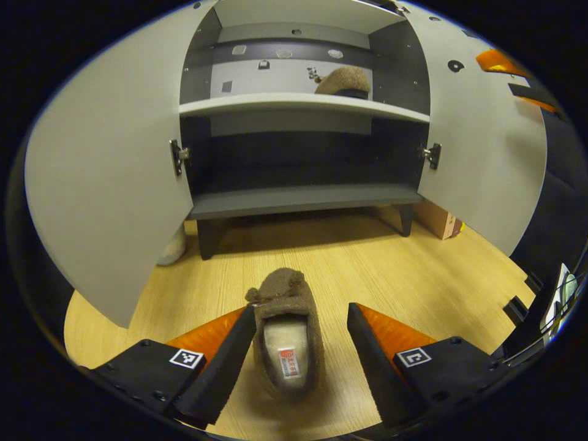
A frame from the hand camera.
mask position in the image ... Not in view.
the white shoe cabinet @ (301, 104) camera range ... 283 mm.
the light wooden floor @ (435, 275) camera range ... 322 mm.
